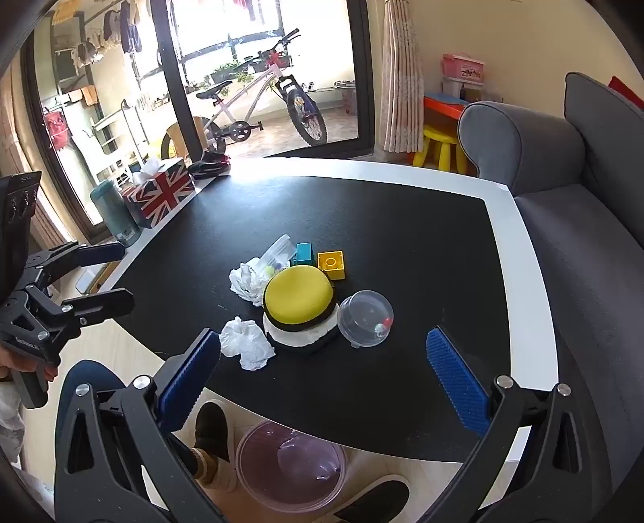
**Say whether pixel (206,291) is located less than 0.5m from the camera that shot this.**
yep

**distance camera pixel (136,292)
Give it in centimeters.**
34.0cm

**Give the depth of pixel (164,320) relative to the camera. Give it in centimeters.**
29.6cm

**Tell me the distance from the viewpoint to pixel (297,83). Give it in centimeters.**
138.1cm

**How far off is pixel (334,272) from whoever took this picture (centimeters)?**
30.0cm

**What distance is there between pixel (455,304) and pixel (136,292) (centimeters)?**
48.9cm

